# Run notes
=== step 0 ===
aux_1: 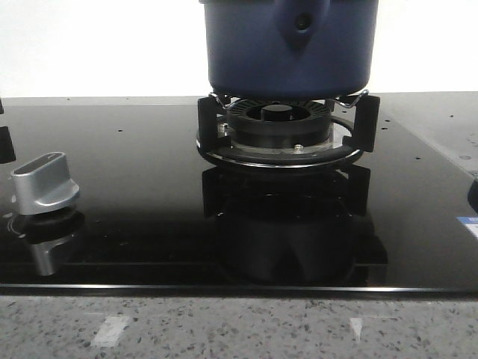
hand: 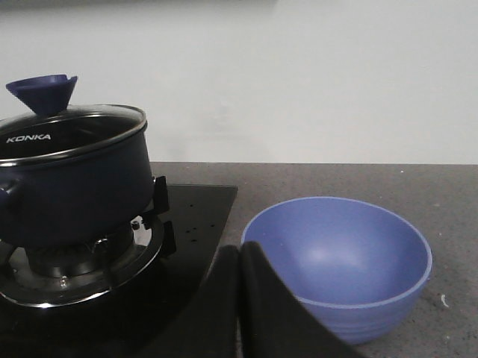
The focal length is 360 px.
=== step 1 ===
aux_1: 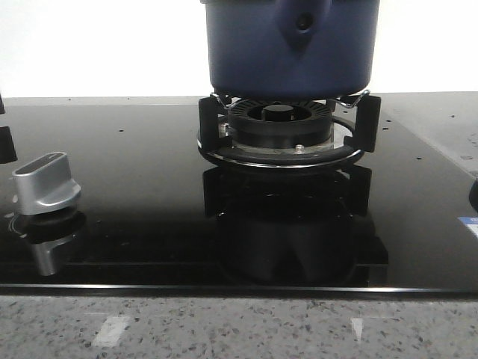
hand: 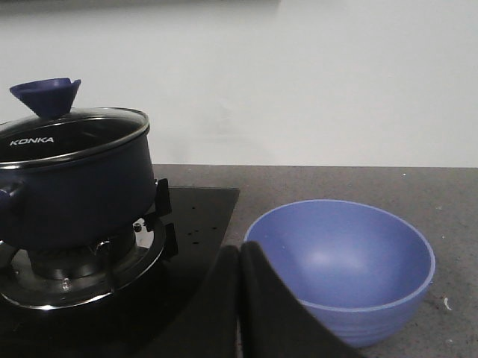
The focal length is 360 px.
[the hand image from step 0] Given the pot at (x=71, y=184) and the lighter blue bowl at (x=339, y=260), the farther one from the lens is the lighter blue bowl.
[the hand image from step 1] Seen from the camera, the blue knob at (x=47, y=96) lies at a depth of 34.0 centimetres.
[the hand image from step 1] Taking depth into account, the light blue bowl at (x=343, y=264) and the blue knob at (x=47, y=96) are 32.4 centimetres apart.
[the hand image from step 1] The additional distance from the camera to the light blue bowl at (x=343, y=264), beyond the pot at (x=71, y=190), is 5.4 centimetres.
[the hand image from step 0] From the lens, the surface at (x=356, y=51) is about 56.2 centimetres away.
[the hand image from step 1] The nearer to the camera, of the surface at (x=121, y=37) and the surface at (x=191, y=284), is the surface at (x=191, y=284).
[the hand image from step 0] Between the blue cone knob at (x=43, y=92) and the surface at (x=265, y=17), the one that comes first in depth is the blue cone knob at (x=43, y=92).
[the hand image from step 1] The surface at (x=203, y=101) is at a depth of 61.4 centimetres.
